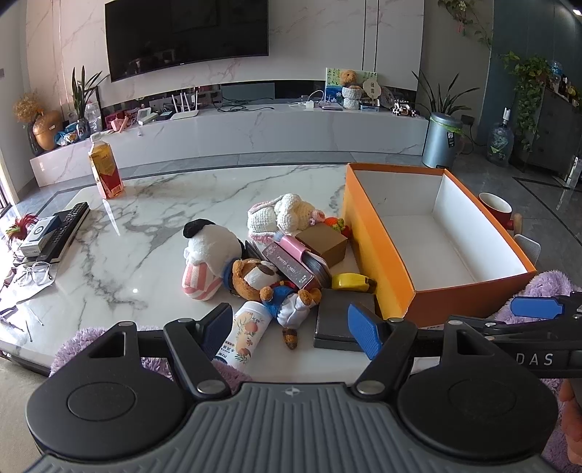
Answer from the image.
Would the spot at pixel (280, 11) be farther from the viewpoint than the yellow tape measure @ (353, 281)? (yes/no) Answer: yes
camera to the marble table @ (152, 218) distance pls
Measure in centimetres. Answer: 50 centimetres
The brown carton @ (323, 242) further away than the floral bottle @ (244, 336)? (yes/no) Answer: yes
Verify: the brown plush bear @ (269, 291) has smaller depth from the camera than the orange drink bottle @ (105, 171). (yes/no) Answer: yes
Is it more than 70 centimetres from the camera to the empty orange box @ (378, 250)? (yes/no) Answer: no
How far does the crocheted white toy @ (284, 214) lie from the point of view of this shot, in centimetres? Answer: 41 centimetres
